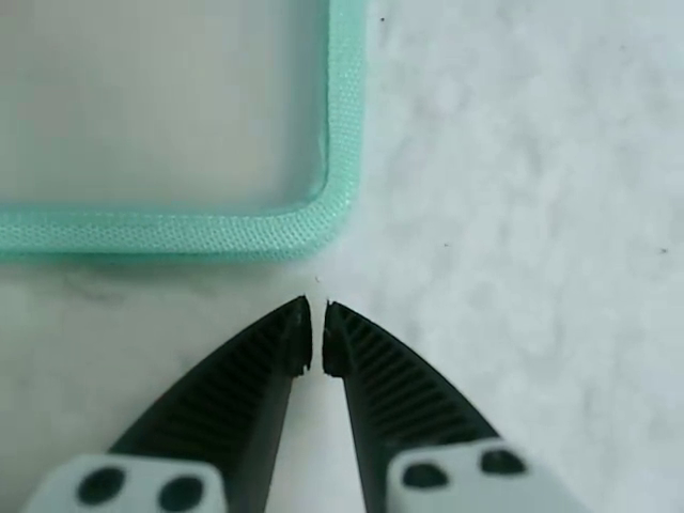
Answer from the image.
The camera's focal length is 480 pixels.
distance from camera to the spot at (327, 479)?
149 mm
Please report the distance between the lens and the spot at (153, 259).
153 mm
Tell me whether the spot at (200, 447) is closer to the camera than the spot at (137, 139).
yes
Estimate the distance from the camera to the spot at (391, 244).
162 mm
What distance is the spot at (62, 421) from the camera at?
146 mm
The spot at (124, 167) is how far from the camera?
152 mm
